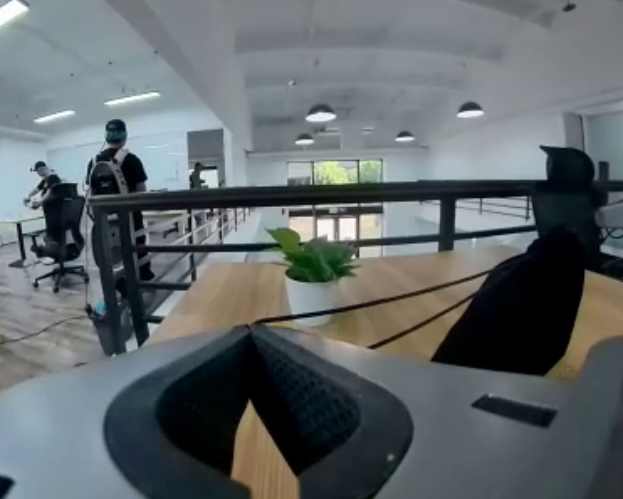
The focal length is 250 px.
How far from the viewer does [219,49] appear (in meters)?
2.464

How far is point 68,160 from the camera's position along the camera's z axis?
324.9 cm

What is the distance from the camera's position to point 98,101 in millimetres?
3278

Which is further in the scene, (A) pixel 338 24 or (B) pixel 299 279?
(A) pixel 338 24

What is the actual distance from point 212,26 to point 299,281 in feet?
10.671

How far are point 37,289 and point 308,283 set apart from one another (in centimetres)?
320.5

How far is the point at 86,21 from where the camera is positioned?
1.578m

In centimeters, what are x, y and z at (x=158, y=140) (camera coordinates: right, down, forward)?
(-303.3, -218.3, 416.0)

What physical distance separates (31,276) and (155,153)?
3.297 metres

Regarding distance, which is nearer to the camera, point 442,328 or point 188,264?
point 442,328

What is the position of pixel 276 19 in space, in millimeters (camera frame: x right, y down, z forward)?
(-333, -3414, 2852)

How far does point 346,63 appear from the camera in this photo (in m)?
4.096

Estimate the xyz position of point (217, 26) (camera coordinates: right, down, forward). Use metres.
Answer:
(-1.030, -2.785, 2.259)

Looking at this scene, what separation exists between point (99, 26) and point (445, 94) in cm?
702.2

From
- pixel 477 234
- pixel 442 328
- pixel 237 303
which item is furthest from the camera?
pixel 477 234

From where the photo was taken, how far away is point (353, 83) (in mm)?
4575

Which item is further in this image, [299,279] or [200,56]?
[200,56]

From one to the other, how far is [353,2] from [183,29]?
2.684 m

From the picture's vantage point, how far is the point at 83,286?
2087 millimetres

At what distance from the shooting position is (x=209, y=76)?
2181mm

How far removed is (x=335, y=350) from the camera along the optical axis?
3.69 inches

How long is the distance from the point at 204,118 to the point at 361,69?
11.095 ft

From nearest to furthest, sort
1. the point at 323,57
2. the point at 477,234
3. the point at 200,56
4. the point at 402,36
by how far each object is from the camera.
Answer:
the point at 477,234 → the point at 200,56 → the point at 402,36 → the point at 323,57
